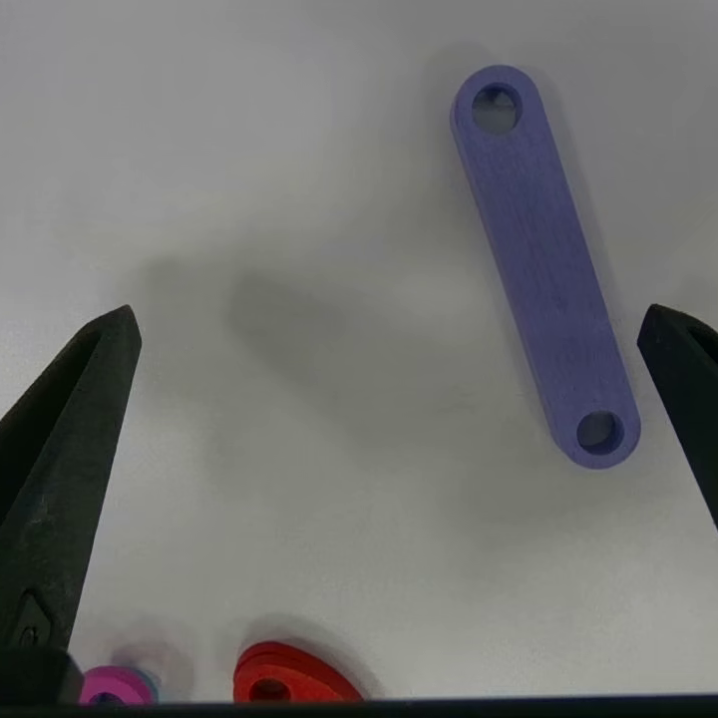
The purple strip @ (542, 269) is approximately 19 millimetres in width.
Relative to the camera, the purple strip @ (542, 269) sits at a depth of 133 millimetres.
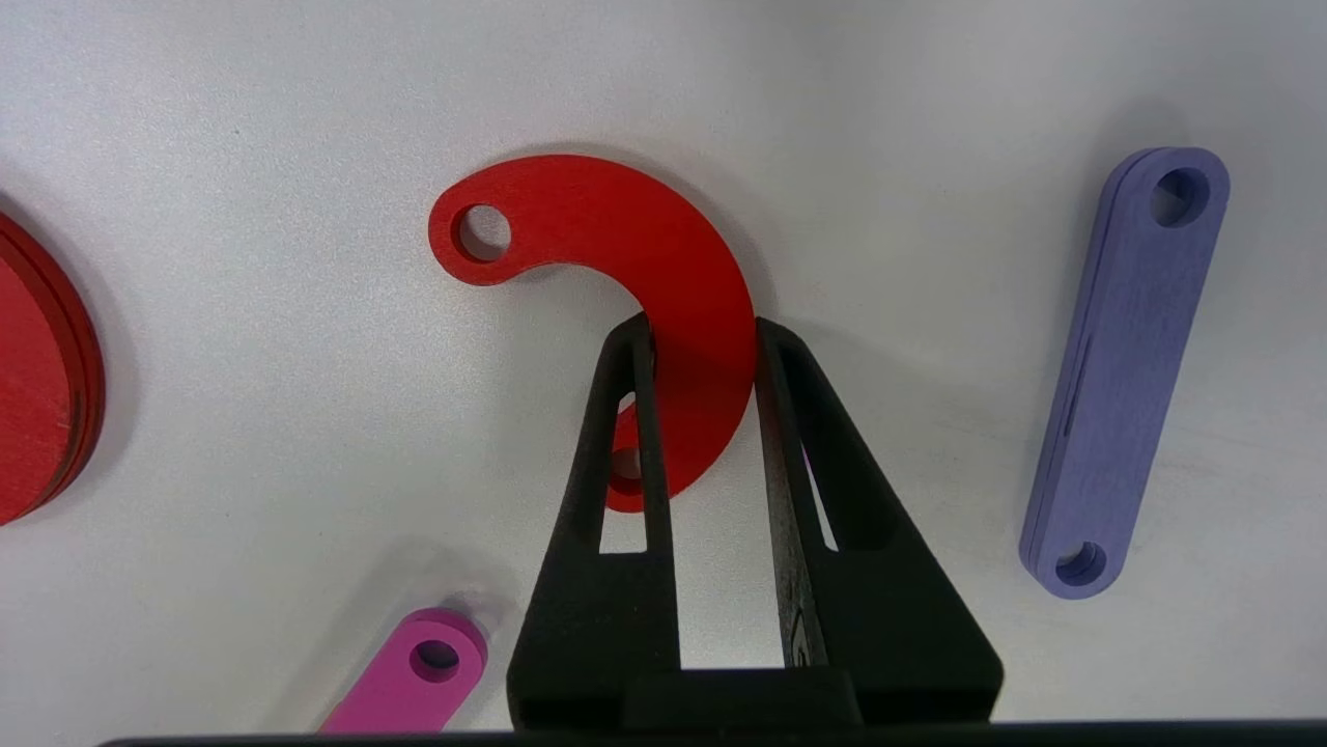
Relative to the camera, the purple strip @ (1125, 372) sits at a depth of 122 millimetres.
